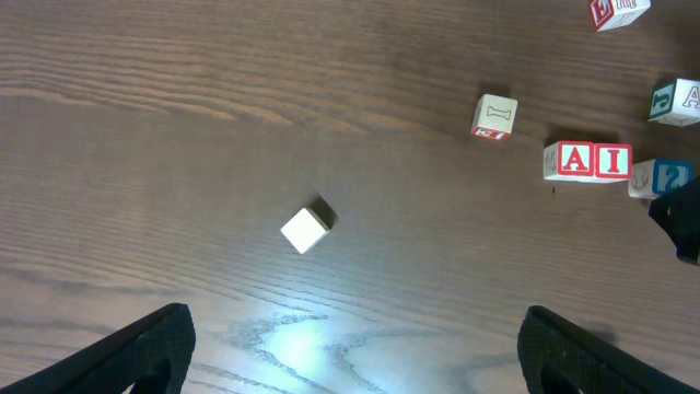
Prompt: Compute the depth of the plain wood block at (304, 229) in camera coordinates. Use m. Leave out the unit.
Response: 0.32

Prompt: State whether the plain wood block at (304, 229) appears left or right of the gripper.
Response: left

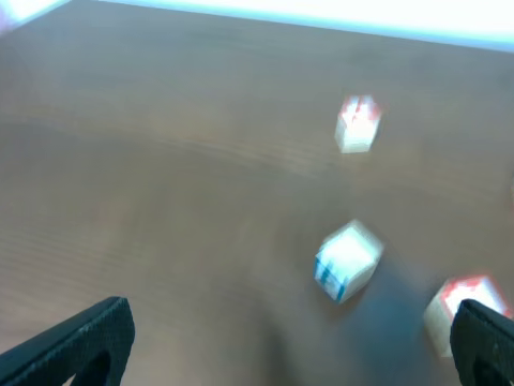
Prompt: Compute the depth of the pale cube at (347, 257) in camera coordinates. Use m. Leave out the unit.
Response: 0.23

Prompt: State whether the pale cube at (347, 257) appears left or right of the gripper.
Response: right

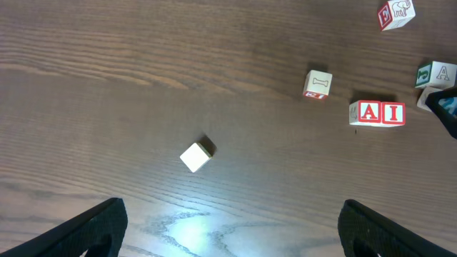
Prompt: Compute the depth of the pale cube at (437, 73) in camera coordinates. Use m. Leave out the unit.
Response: 0.30

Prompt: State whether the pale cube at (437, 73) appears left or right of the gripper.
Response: right

